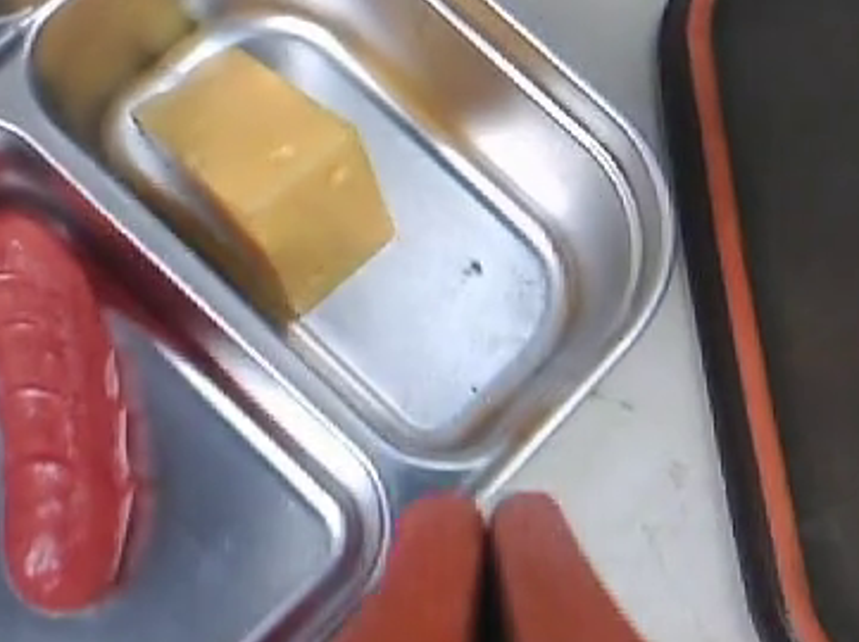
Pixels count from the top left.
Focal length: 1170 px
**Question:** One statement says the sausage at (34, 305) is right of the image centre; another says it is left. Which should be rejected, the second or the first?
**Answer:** the first

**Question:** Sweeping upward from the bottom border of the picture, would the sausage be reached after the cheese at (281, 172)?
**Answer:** no

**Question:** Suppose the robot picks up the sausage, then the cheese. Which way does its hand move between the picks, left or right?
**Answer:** right

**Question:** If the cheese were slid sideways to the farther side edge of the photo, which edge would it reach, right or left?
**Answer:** right

